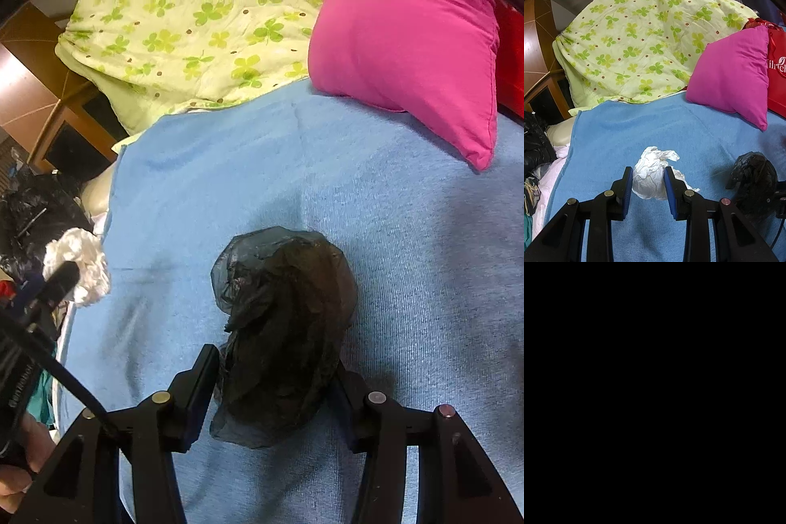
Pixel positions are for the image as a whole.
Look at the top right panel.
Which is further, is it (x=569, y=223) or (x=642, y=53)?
(x=642, y=53)

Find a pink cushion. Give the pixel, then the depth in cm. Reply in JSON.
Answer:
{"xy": [732, 78], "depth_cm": 29.6}

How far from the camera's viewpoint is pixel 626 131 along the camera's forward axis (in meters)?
0.450

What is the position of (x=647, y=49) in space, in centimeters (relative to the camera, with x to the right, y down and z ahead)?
(-4.5, -59.6, 75.6)

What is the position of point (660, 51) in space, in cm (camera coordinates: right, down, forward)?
(5.1, -57.9, 76.7)

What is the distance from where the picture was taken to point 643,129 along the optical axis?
0.426 metres

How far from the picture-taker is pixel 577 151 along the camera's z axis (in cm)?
43.2

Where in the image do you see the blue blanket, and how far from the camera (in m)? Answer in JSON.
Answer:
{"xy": [611, 137], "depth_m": 0.446}

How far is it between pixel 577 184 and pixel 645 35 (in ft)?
3.196

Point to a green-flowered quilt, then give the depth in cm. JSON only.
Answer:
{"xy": [639, 50], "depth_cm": 75.3}

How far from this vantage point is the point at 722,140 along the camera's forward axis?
0.273 meters

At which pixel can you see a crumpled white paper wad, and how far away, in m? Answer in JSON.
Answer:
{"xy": [653, 161], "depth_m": 0.118}

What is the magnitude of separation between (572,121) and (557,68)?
51.4cm

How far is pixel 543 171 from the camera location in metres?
0.370

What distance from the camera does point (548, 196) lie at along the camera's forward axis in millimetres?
250

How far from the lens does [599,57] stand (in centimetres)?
70.8

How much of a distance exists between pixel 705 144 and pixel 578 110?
0.715 metres

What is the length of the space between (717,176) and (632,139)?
0.907 feet

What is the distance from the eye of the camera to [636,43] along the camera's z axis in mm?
729

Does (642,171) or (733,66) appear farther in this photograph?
(733,66)

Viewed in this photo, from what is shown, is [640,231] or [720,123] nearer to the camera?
[640,231]
